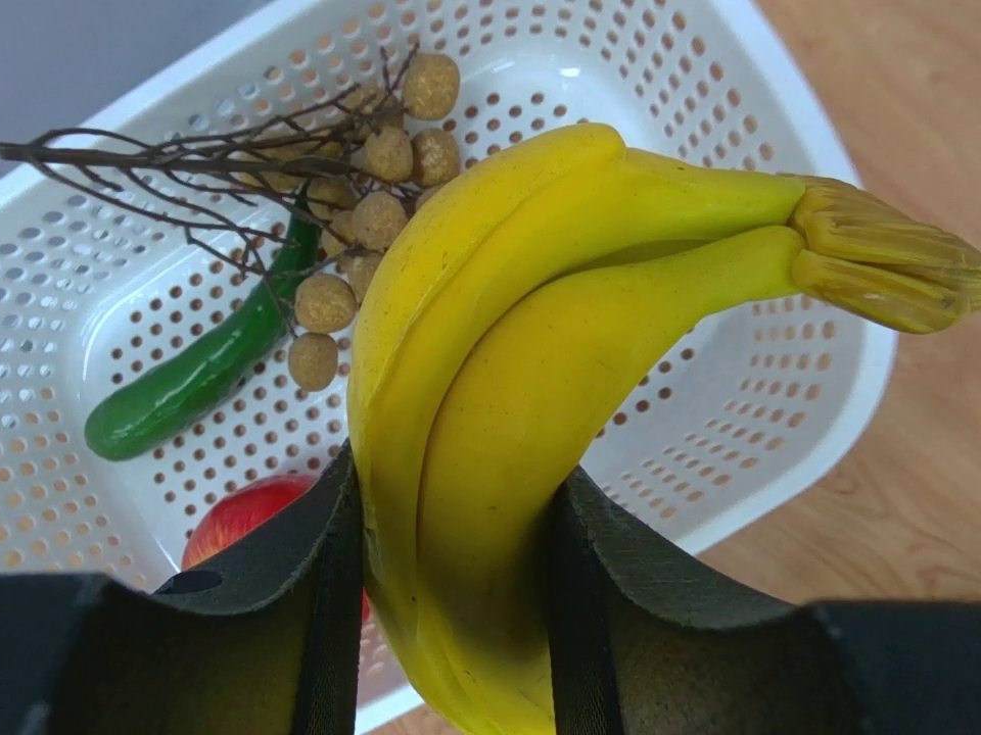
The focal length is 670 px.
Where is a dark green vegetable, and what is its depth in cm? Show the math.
Position in the image: (183, 389)
Edge pixels: (105, 458), (317, 251)
Apparent size = √((317 - 105)² + (458 - 251)²) = 296 px
Real size ≈ 13.6 cm
Distance from the camera = focal length × real size / apparent size = 670 × 13.6 / 296 = 30.8 cm
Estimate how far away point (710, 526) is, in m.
0.230
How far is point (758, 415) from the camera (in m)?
0.266
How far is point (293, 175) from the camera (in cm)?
28.0
